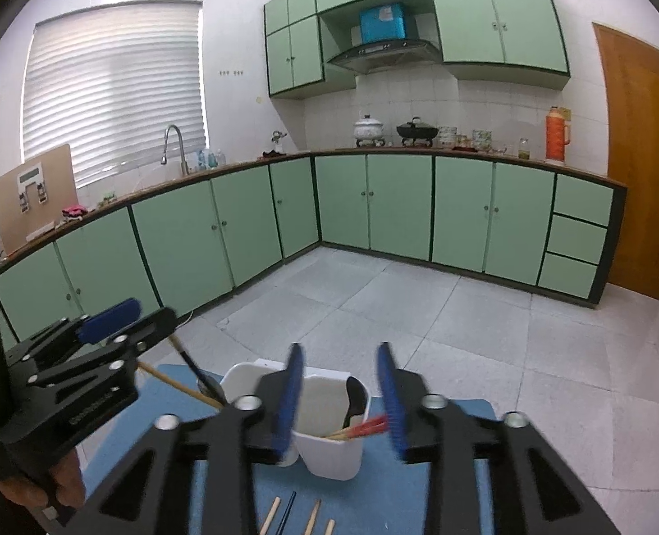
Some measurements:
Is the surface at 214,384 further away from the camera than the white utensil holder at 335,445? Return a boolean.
true
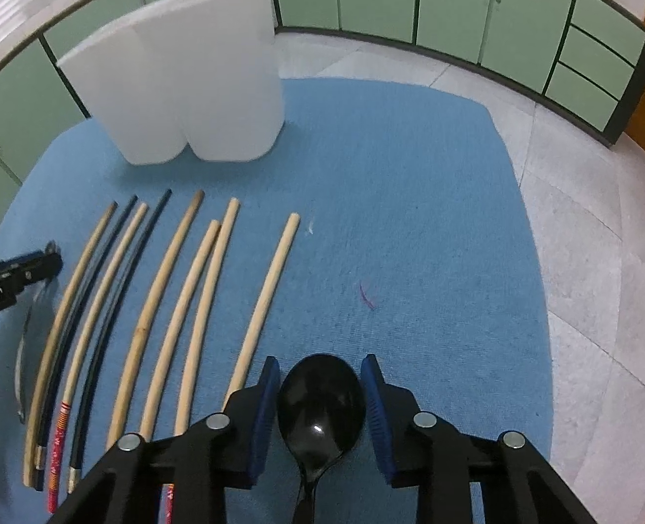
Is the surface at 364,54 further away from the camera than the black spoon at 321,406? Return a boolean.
true
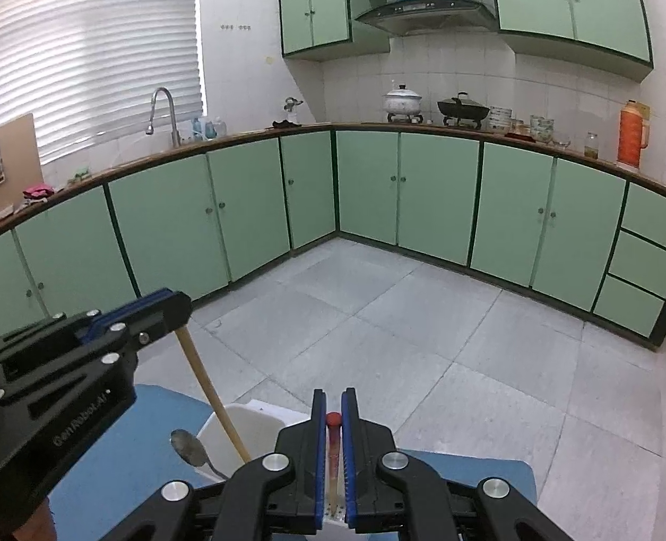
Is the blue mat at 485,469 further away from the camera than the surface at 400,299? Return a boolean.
false
